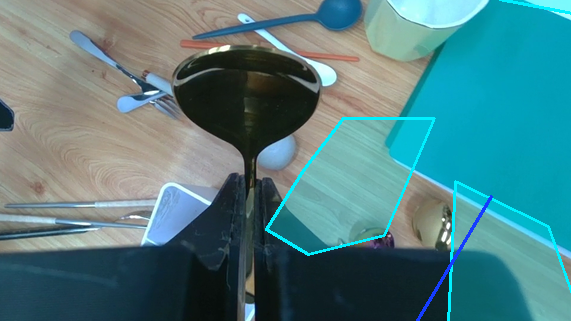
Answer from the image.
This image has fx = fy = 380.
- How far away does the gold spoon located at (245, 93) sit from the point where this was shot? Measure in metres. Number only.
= 0.110
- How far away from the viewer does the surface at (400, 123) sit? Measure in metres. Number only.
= 0.381
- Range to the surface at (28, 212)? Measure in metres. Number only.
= 0.392
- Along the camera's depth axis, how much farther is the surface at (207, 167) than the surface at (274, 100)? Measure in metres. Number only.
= 0.282
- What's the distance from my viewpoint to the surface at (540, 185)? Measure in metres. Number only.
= 0.368
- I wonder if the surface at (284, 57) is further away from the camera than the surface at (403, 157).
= no
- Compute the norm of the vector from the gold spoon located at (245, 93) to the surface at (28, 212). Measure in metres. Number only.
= 0.395
